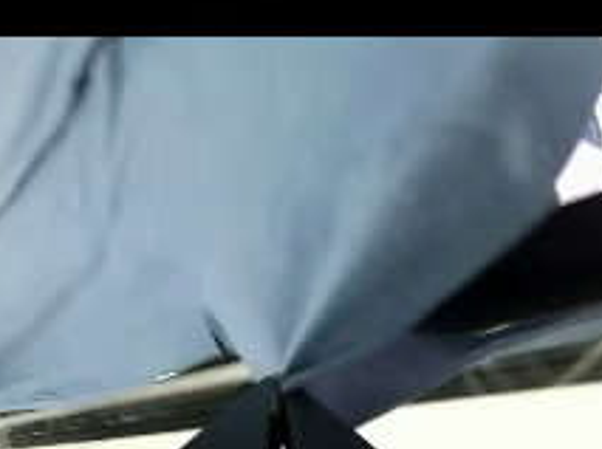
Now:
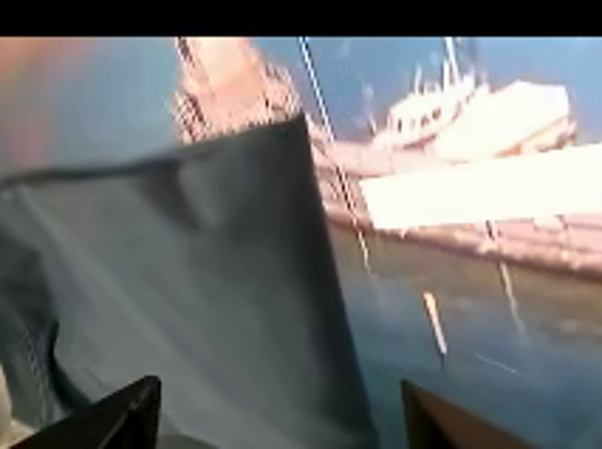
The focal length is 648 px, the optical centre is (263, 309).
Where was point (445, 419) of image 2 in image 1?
on the gripper
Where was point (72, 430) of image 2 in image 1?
on the gripper
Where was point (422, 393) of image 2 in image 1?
on the gripper
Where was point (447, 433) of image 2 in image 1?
on the gripper
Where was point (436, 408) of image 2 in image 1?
on the gripper
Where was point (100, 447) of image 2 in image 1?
on the gripper
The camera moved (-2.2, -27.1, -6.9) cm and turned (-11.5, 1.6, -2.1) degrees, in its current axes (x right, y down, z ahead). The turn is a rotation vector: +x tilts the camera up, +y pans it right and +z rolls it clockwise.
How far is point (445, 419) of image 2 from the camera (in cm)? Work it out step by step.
Same point in image 1: it moves with the camera, so can't triangulate
Estimated depth ≈ 13.7 cm
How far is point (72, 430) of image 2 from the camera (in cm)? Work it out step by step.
Same point in image 1: it moves with the camera, so can't triangulate
Estimated depth ≈ 12.8 cm
